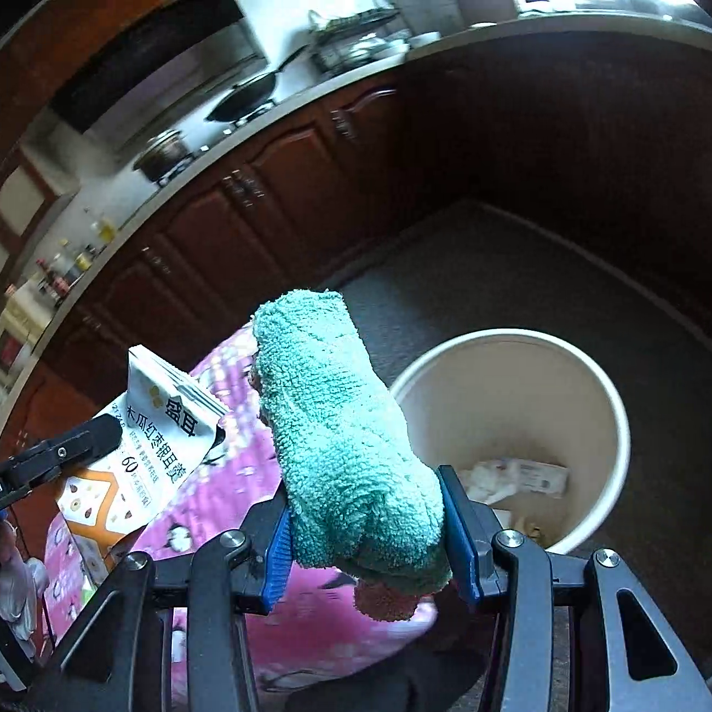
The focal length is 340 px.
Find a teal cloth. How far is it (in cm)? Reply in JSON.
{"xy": [365, 500], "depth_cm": 9.6}
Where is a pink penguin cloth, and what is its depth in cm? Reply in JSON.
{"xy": [313, 638], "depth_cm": 15.2}
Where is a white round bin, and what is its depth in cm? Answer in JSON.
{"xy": [493, 394], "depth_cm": 44.5}
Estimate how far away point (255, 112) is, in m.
1.01
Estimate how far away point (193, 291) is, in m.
1.19
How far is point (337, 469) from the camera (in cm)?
10.3
